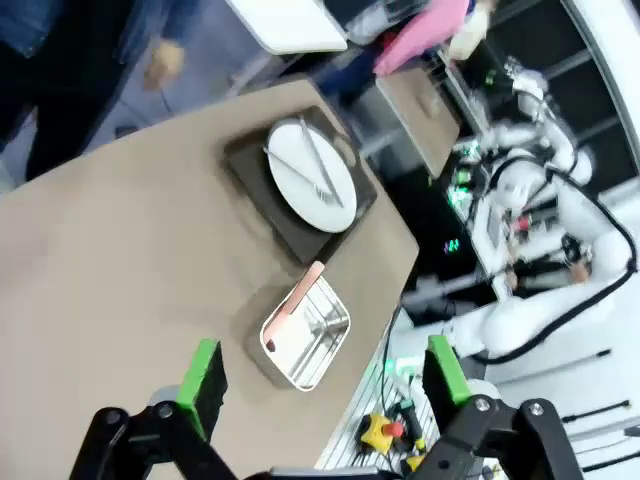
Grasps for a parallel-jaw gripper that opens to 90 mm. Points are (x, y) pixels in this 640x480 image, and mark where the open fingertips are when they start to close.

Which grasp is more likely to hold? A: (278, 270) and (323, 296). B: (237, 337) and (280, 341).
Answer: B

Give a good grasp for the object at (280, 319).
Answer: [[235, 341], [282, 336]]

